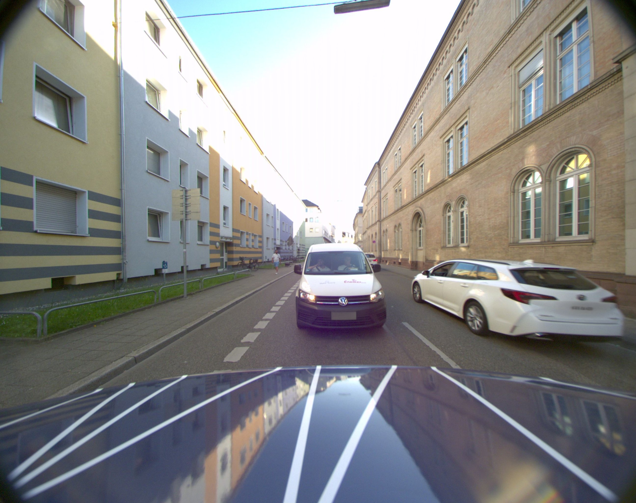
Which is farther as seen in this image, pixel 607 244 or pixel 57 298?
pixel 57 298

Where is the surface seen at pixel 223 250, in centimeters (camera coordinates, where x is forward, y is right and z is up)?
(1624, -696, 27)

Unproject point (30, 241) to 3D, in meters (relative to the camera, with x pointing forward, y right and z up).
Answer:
(5.38, -6.97, 0.30)

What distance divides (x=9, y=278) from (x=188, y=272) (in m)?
6.82

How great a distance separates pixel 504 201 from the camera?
907 cm

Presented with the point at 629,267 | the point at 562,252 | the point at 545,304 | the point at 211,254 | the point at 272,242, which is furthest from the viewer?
the point at 272,242

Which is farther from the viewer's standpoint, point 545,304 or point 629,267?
point 629,267

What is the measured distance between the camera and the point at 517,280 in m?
3.57

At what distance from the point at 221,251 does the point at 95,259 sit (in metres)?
9.02

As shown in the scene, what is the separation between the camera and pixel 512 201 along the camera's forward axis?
28.3ft

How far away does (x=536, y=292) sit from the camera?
10.6 feet

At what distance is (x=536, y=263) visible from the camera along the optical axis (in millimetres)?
7653

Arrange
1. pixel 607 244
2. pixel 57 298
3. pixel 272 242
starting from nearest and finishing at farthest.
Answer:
1. pixel 607 244
2. pixel 57 298
3. pixel 272 242

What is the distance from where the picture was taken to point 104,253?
7.22 m

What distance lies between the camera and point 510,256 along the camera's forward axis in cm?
875

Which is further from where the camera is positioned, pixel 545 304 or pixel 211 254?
pixel 211 254

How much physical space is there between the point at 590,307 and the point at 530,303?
1.84 feet

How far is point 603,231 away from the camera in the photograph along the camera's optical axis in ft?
18.8

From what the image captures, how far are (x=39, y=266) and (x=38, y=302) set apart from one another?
93 cm

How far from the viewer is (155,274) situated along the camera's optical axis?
9732 mm

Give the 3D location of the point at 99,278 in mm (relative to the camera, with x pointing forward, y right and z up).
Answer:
(7069, -6966, -787)

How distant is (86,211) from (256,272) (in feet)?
35.5

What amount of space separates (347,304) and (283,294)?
5490 millimetres
